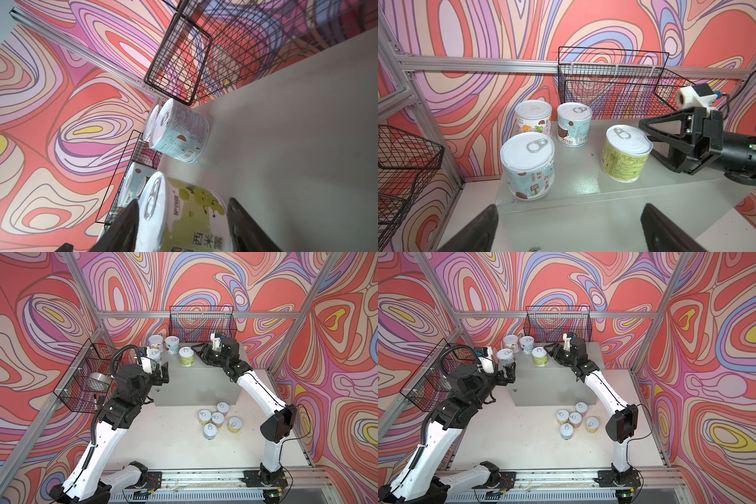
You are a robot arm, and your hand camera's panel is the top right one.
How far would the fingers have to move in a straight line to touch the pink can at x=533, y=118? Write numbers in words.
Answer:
Eight inches.
